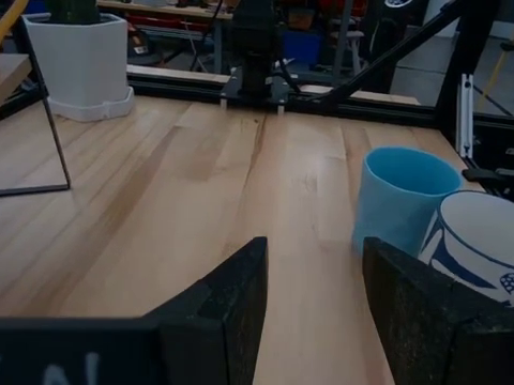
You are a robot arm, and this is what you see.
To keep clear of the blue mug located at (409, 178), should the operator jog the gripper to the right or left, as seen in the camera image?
Left
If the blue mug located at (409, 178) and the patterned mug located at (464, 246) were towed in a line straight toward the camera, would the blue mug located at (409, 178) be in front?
No
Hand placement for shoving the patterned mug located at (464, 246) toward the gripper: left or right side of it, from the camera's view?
Right
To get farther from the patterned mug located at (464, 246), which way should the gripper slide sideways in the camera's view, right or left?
Left
